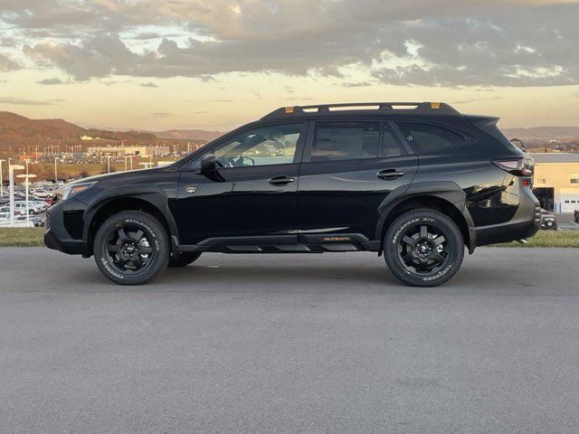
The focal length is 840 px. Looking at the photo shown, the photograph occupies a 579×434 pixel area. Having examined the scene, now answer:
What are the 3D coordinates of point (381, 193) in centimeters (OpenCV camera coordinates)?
(96, -25, 877)

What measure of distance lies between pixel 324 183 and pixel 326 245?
649 millimetres

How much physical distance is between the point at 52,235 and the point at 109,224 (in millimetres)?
777

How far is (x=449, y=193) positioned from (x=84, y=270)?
14.9 ft

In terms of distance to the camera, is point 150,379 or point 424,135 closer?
point 150,379

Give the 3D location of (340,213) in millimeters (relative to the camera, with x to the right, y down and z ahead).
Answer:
(537, -33, 8820)

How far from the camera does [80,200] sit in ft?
30.2

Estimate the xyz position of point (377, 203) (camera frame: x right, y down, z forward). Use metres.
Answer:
(0.92, -0.14, 8.77)

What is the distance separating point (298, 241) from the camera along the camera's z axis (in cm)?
888

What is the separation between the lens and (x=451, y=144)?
8.98 metres

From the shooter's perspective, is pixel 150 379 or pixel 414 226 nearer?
pixel 150 379

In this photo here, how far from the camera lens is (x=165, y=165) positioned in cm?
945

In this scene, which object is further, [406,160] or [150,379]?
[406,160]

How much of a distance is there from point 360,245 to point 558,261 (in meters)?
3.12

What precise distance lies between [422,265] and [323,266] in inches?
73.9

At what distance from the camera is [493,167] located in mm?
8797

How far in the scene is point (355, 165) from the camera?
8.84 meters

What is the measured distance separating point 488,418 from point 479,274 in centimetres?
537

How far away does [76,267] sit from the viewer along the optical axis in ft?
34.8

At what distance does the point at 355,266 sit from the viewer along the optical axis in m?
10.3

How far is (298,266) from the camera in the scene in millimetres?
10398
